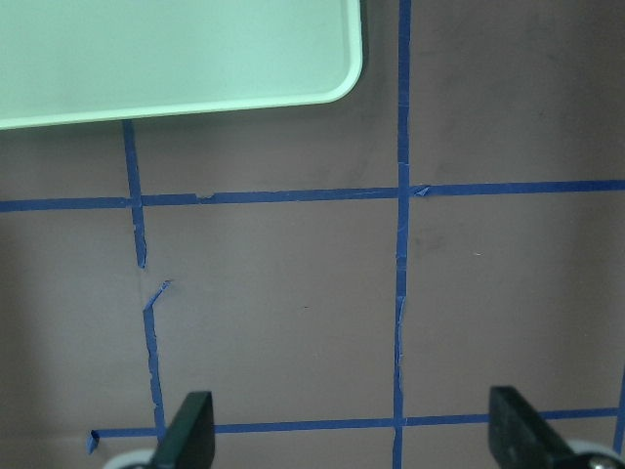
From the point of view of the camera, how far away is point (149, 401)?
452 mm

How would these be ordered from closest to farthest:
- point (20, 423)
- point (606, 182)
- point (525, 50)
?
point (525, 50) → point (606, 182) → point (20, 423)

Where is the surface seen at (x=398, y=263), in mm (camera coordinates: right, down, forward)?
(80, 26, 428)

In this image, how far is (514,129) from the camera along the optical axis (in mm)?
403

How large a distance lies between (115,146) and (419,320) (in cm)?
32.3

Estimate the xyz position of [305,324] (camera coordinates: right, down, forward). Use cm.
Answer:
(-0.8, 8.6, 43.9)

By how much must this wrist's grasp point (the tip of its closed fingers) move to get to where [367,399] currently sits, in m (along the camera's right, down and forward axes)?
(0.043, 0.108, 0.300)

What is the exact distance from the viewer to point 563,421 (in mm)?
474

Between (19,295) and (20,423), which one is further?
(20,423)

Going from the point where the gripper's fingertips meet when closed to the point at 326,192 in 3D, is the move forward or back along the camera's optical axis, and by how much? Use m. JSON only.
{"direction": "forward", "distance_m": 0.250}

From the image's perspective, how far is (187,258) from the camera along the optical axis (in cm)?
42.0

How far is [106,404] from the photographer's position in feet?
1.48

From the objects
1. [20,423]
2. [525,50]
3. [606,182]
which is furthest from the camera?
[20,423]

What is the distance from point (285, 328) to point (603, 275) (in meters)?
0.31

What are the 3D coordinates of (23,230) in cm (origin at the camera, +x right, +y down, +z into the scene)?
(-26.2, -0.5, 40.8)

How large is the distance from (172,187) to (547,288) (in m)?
0.37

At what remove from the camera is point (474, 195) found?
16.37 inches

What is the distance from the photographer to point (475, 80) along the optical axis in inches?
15.44

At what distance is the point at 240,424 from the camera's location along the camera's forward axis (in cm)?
46.2

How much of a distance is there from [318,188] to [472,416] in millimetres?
287

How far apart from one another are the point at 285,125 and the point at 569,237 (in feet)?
0.94

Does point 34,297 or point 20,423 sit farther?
point 20,423

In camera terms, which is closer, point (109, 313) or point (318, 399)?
point (109, 313)

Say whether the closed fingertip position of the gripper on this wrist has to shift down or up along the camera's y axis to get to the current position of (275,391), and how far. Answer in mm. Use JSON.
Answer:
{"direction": "down", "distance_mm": 98}

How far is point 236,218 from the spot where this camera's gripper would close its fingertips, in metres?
0.28

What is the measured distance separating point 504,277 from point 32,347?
0.46 meters

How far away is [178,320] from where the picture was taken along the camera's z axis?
434 millimetres
